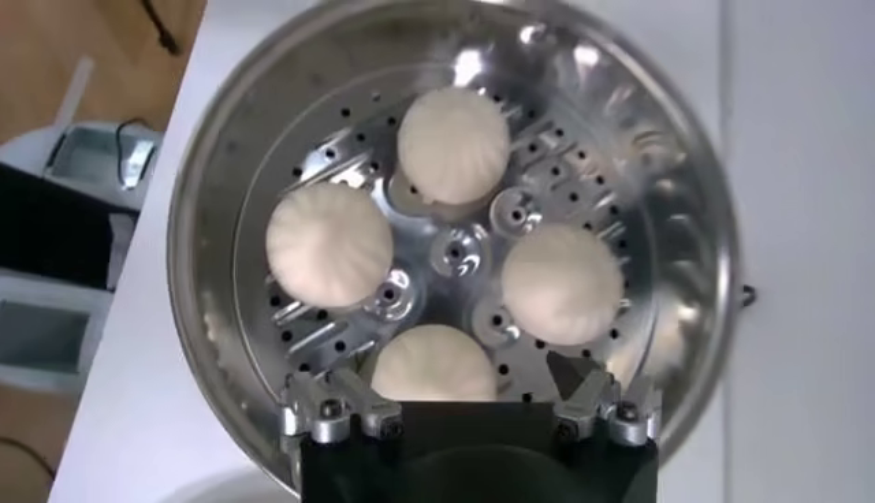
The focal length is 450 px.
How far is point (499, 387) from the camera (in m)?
0.284
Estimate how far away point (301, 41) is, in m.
0.248
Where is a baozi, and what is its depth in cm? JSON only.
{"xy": [453, 144], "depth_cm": 28.1}
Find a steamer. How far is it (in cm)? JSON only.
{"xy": [204, 205], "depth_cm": 23.9}
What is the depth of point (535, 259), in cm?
27.3
